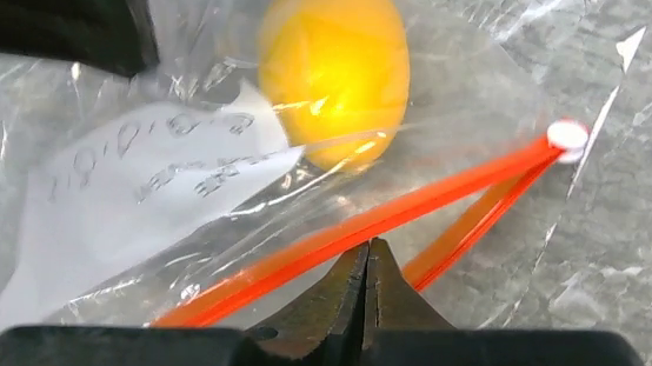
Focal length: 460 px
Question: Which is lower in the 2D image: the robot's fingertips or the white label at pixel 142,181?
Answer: The robot's fingertips.

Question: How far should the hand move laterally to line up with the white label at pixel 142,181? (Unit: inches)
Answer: Left by 4.5 in.

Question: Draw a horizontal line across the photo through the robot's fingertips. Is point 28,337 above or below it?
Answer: Below.

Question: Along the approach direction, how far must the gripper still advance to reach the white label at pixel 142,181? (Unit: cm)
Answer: Roughly 6.6 cm.

